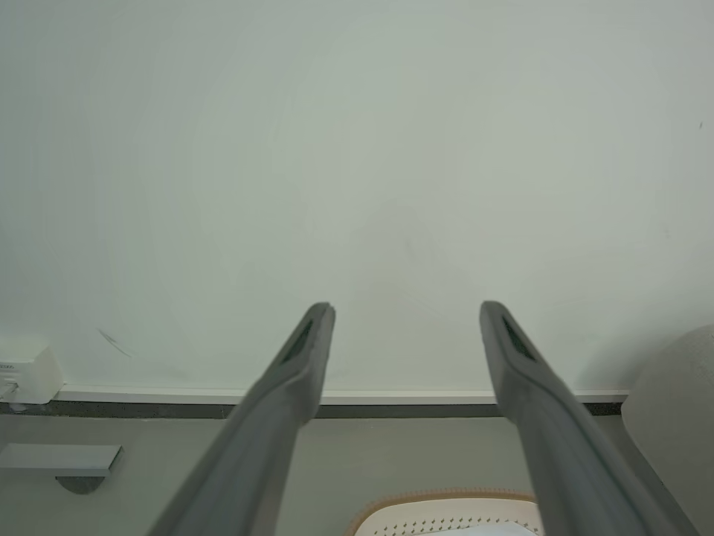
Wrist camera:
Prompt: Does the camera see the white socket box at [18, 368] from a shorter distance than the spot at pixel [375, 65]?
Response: No

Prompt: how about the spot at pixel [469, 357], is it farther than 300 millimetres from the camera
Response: Yes

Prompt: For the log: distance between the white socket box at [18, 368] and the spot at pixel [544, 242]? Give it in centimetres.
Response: 85.7 centimetres

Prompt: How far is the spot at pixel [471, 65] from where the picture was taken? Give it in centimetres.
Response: 45.1 centimetres

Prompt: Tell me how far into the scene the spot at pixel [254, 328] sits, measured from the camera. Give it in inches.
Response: 24.6 inches

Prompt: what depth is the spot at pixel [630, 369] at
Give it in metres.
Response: 0.693 metres

